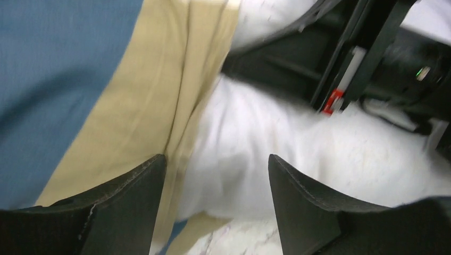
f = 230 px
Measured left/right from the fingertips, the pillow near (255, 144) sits 0.03 meters to the right.
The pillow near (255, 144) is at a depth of 0.17 meters.
